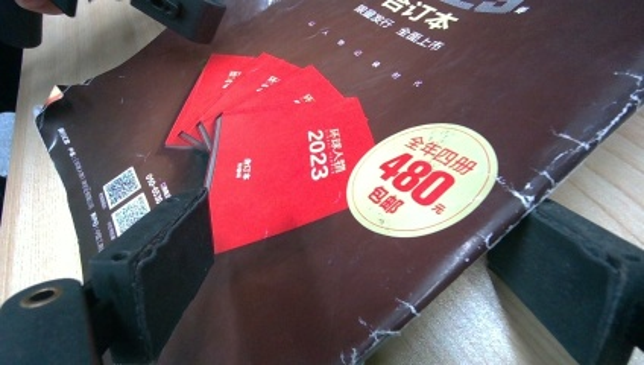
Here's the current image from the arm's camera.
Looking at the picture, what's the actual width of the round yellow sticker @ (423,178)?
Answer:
4.0 centimeters.
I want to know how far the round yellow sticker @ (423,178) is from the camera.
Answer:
9.0 centimeters.
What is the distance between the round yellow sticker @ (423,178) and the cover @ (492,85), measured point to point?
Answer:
3.9 centimeters.
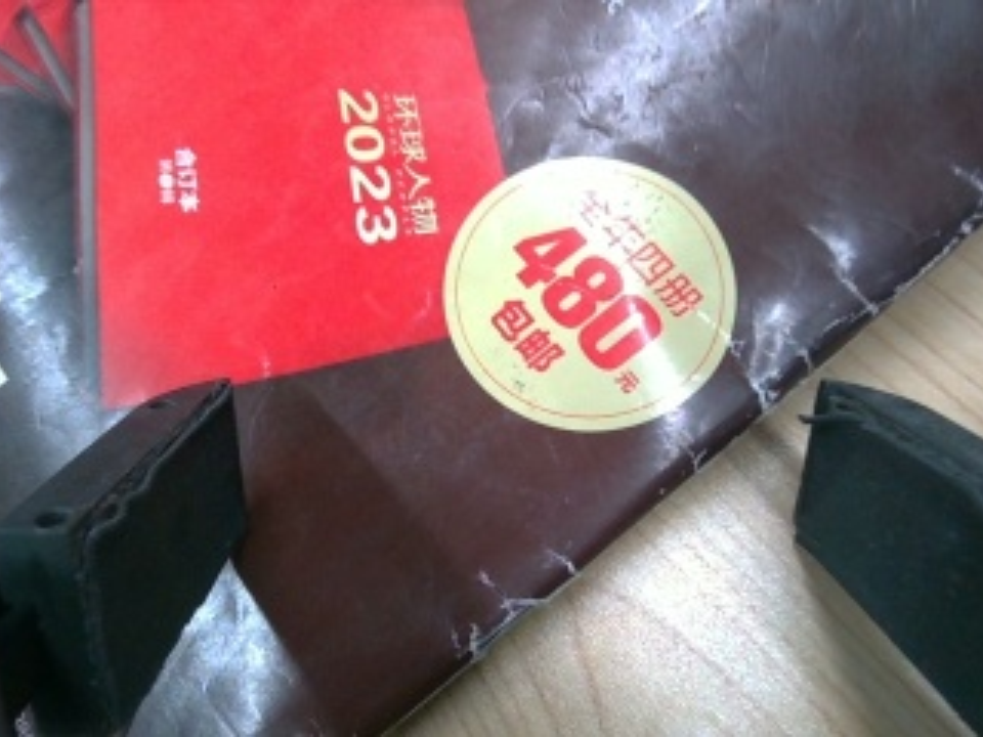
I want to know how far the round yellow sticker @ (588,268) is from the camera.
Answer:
9.1 centimeters.
